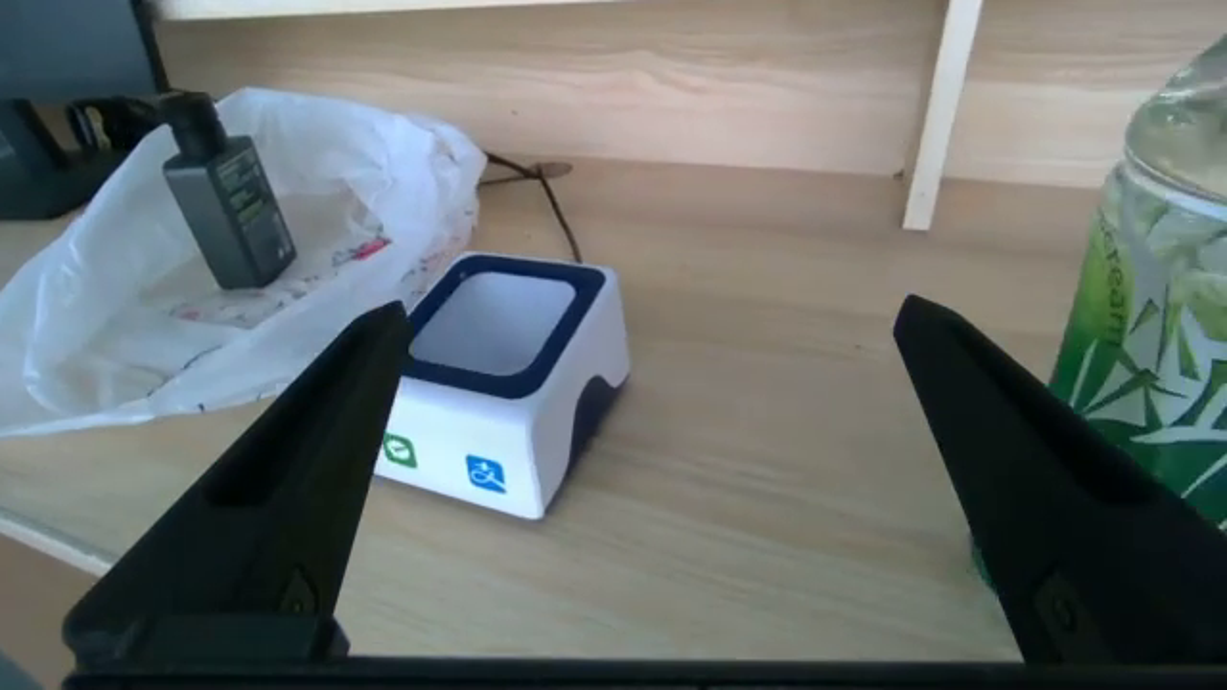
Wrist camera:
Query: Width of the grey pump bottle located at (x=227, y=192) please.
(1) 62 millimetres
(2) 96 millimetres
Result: 1
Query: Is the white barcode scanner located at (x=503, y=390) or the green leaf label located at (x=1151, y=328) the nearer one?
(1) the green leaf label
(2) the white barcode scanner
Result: 1
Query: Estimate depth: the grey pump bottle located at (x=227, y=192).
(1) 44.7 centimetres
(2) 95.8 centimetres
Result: 1
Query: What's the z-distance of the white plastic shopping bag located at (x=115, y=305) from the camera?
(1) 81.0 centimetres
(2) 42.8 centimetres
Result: 2
